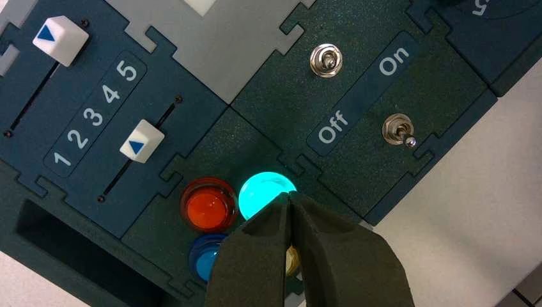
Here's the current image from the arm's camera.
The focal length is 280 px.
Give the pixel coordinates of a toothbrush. This image doesn't seem to have a toothbrush in it.
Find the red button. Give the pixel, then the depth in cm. (207, 210), 14.7 cm
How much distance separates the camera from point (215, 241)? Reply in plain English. Along the camera's viewing axis, point (215, 241) is 15.7 cm out.
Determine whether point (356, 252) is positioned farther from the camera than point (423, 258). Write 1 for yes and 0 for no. 0
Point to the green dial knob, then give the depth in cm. No green dial knob in view, so I can't say.
